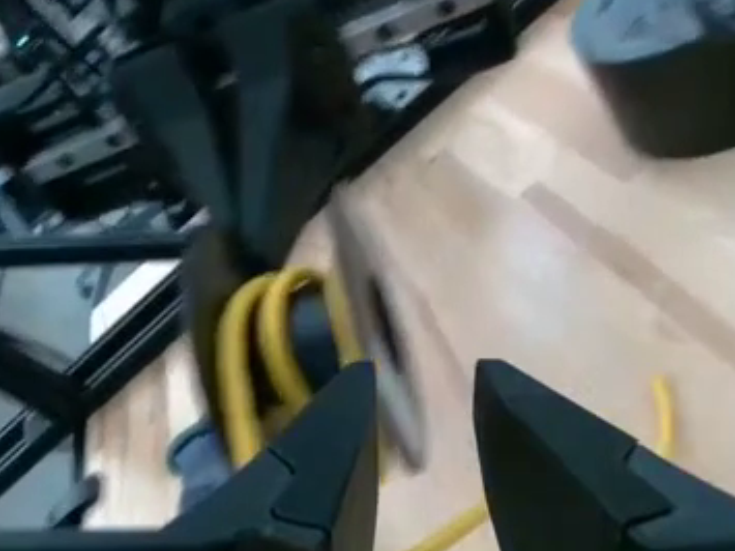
TCP lateral offset to the dark grey roll at (696,25)	14.3 centimeters right
forward gap from fingertips along the approach axis to the dark grey roll at (696,25)	23.3 centimeters
